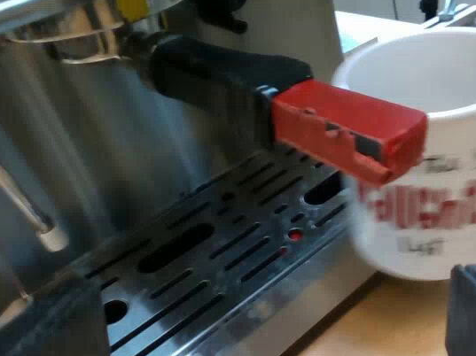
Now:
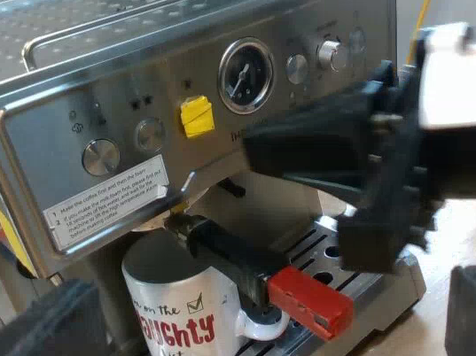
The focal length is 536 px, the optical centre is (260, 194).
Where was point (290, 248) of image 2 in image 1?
hidden
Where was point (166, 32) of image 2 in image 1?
out of view
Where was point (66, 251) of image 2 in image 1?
out of view
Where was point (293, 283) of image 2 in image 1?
[317, 99]
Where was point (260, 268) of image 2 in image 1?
[260, 81]
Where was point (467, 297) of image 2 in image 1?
on the gripper
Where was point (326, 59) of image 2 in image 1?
out of view
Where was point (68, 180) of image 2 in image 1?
out of view
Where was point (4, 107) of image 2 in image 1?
out of view
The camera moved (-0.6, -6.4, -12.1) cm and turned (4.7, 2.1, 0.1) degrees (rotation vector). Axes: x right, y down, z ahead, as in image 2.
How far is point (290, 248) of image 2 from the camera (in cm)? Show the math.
In image 1: hidden, so can't triangulate
Depth by eye ≈ 55.2 cm
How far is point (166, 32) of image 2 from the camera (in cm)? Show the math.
In image 1: out of view, so can't triangulate
Depth by eye ≈ 28.9 cm
